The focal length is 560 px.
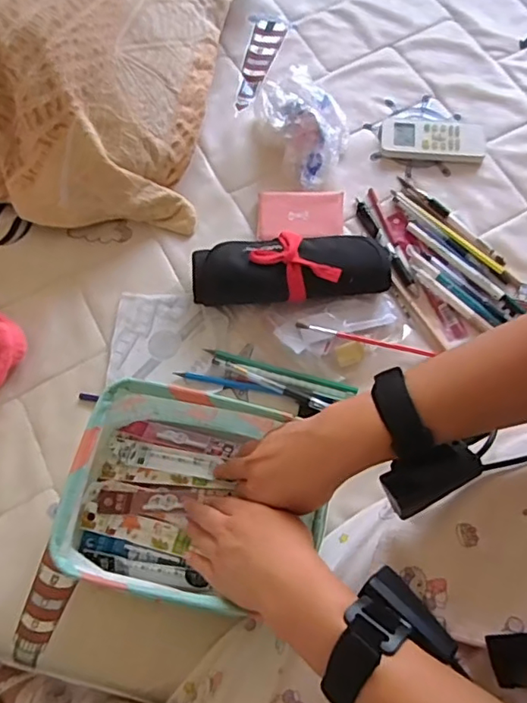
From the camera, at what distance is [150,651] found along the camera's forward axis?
1.681 feet

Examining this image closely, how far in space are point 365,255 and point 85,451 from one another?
34.4cm

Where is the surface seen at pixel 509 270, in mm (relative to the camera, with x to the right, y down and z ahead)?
(286, -94, 642)

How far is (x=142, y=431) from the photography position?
560 mm

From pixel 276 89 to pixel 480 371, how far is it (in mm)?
477

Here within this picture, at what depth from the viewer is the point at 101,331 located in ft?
2.059

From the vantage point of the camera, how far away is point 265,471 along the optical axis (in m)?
0.434

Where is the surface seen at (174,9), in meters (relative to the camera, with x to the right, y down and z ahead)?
(-0.105, -0.405, 0.674)

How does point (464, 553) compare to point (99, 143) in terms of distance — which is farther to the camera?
point (99, 143)

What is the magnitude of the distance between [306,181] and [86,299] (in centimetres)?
29.3

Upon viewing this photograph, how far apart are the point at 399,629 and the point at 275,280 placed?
36.8 cm

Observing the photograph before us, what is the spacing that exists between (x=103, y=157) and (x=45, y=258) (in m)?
0.144

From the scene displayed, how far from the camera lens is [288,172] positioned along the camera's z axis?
0.693 metres

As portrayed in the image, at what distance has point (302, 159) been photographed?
0.682m

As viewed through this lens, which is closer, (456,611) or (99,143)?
(456,611)

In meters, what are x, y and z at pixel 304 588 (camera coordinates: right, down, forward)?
(0.026, 0.150, 0.348)

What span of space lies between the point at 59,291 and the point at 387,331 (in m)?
0.375

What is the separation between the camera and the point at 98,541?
1.693 feet

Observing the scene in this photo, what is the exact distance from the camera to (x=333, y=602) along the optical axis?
340 millimetres

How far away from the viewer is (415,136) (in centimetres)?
70.3

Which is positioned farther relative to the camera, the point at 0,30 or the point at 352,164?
the point at 352,164

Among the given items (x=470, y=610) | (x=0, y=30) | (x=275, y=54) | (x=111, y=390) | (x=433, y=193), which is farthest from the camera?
(x=275, y=54)

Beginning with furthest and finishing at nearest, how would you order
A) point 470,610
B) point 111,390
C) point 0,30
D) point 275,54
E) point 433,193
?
point 275,54 → point 433,193 → point 0,30 → point 111,390 → point 470,610
